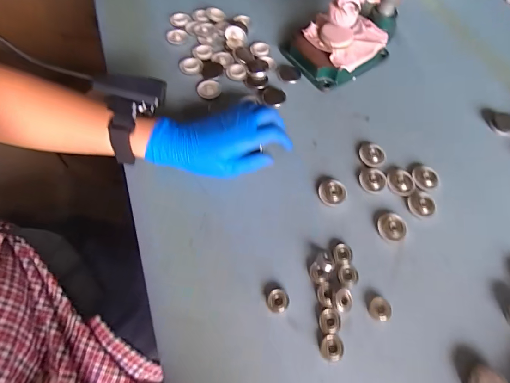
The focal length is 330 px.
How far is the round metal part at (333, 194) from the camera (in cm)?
39.0
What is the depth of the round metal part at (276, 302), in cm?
32.1
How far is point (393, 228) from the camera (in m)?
0.368
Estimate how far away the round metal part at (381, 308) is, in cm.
32.4
